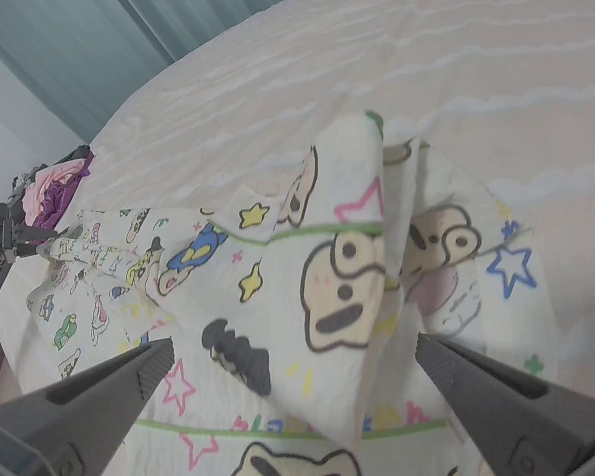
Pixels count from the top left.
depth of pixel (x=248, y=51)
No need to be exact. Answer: I'd estimate 19 inches.
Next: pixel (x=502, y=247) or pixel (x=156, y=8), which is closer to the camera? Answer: That's pixel (x=502, y=247).
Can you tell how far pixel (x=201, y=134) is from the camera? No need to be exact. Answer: Pixel (x=201, y=134) sits about 13 inches away.
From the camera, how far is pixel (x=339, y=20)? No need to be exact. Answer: It's about 14 inches away.
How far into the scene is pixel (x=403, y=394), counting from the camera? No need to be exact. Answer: About 3 inches from the camera.
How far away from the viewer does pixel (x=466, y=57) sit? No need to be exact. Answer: I'd say 7 inches.
